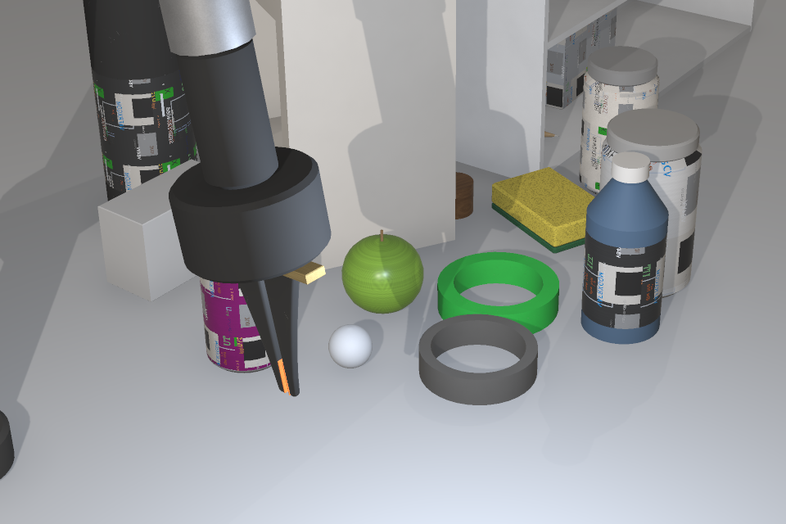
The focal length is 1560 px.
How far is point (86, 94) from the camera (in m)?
1.734
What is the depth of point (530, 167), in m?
1.523
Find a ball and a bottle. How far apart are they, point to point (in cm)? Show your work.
Ball: at (350, 346), depth ≈ 123.8 cm
Bottle: at (625, 255), depth ≈ 124.1 cm
Offset across the image ≈ 23.0 cm
Depth offset = 124.1 - 123.8 = 0.3 cm
Distance = √(offset across the image² + depth offset²) = √(23.0² + 0.3²) = 23.0 cm
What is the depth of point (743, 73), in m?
1.753
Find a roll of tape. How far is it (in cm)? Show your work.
Location: (504, 273)
Opposite edges: (438, 280), (558, 298)
Size in the image = √((558 - 438)² + (298 - 280)²) = 121 px
Actual size ≈ 10.4 cm
Distance = focal length · actual size / size in the image = 1560 · 10.4 / 121 = 134.1 cm
